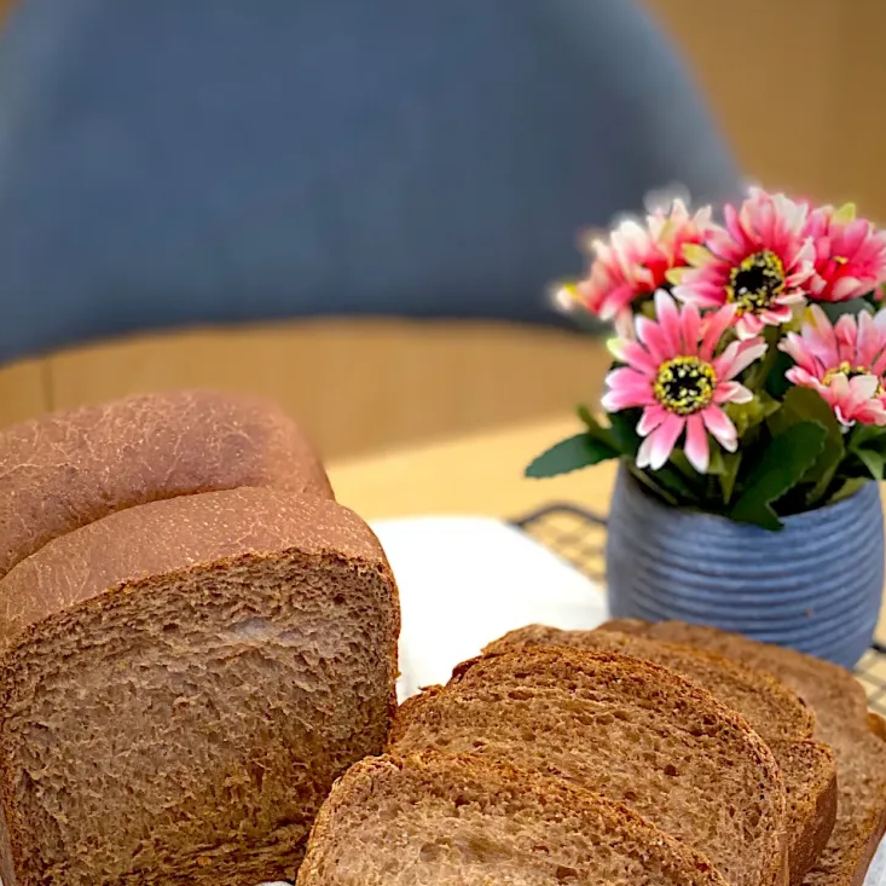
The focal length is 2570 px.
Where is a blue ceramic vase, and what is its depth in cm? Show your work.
Location: (752, 572)
Opposite edges: (607, 550), (882, 588)
Size in the image = sqrt((882 - 607)**2 + (588 - 550)**2) = 278 px
Real size ~ 9.3 cm
Depth = focal length * real size / size in the image = 2570 * 9.3 / 278 = 86.0 cm
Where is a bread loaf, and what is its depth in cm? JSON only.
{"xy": [161, 670], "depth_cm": 77.2}
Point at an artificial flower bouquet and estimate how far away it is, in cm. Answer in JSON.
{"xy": [757, 358], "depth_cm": 83.2}
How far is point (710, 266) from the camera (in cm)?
83.2
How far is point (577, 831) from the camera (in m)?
0.721
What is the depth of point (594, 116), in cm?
117.8
